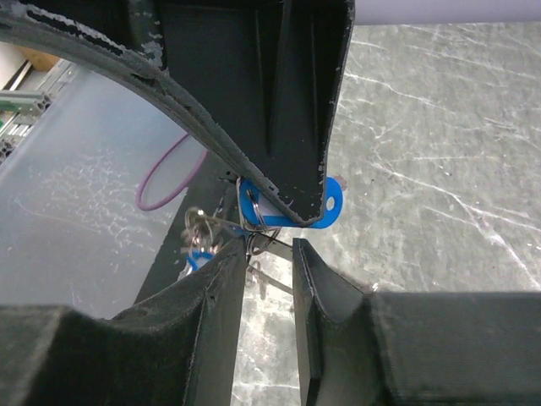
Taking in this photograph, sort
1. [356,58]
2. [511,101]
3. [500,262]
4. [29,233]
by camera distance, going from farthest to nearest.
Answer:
[356,58]
[29,233]
[511,101]
[500,262]

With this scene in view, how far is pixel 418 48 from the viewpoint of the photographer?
0.572 meters

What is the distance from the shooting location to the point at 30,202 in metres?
0.580

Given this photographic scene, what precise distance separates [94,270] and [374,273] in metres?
0.351

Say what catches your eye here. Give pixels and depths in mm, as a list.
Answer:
- blue plastic key tag [330,199]: 153 mm

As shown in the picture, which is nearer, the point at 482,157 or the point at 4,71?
the point at 482,157

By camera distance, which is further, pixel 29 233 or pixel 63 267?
pixel 29 233

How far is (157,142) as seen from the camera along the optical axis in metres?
0.585

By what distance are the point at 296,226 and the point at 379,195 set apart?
327 millimetres

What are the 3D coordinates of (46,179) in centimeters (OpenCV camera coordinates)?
(-36.2, -3.8, 60.1)

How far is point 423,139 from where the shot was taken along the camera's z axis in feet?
1.558

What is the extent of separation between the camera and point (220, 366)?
0.305 ft

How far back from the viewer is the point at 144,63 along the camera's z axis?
87 mm

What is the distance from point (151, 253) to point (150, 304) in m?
0.410

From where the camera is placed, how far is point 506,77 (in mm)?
498

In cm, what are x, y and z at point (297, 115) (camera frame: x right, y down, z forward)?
(0.9, -3.0, 12.4)

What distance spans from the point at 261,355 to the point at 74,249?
0.304 metres

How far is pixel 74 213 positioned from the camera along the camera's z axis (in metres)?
0.543
